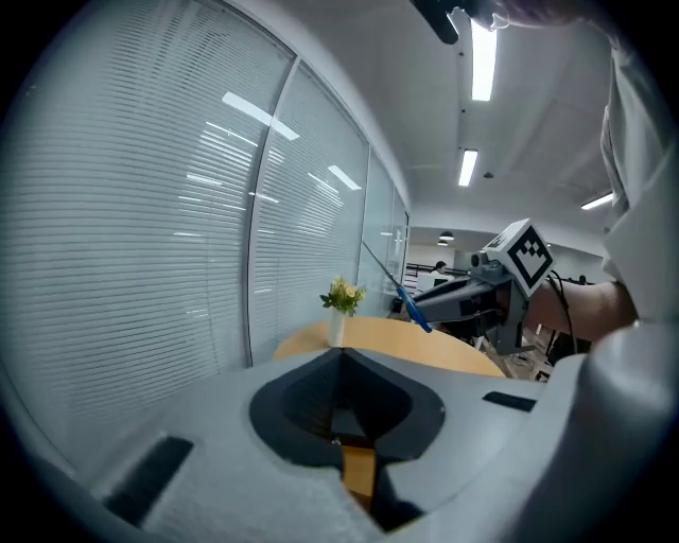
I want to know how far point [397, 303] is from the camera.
314.6cm
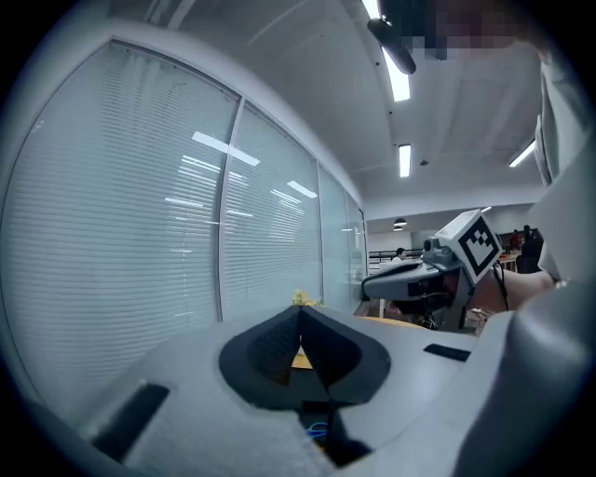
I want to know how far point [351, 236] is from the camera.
247.6cm
